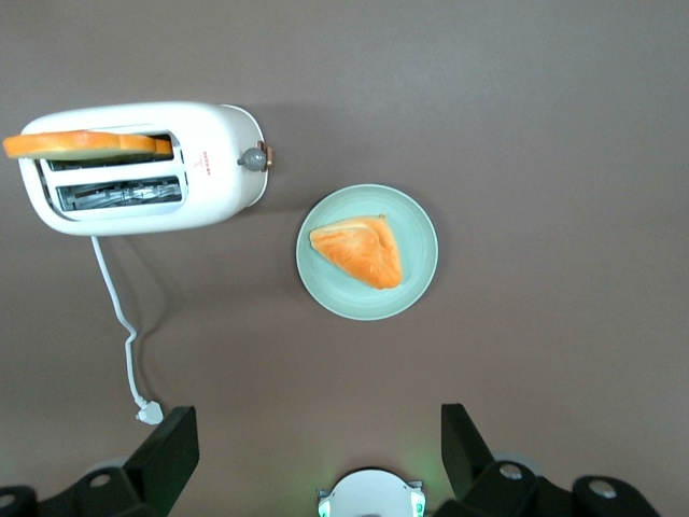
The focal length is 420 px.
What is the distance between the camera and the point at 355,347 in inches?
25.39

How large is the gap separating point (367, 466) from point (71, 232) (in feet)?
1.885

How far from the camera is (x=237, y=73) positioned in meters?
0.535

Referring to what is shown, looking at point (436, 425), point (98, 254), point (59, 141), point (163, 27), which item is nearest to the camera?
point (59, 141)

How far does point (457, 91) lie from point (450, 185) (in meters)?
0.124

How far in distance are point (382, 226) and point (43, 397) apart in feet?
2.016

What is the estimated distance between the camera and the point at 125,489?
0.092 metres

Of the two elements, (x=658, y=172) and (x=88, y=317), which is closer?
(x=658, y=172)

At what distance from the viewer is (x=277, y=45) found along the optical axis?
52.6cm

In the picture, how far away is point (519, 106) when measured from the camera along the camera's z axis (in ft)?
1.797

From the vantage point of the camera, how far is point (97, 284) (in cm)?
61.5

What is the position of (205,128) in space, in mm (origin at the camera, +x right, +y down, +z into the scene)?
(-140, -127, 402)

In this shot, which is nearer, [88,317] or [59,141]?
[59,141]

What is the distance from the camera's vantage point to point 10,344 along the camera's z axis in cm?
64.1

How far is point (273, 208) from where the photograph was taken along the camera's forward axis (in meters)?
0.584

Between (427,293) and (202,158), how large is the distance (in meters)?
0.369

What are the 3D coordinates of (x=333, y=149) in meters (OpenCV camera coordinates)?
(-0.022, -0.149, 0.562)
